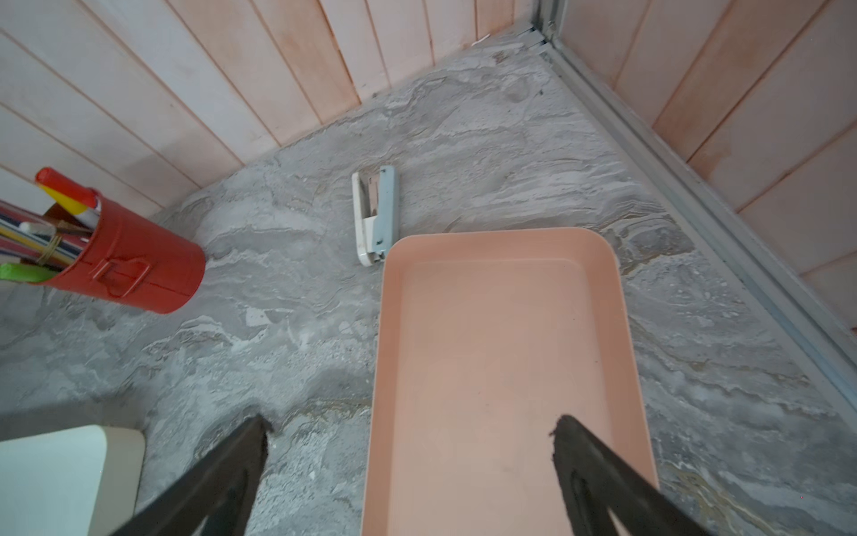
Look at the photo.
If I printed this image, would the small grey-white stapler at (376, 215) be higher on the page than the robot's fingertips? yes
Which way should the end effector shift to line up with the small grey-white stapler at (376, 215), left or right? left
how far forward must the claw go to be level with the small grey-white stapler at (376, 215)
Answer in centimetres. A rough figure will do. 24 centimetres
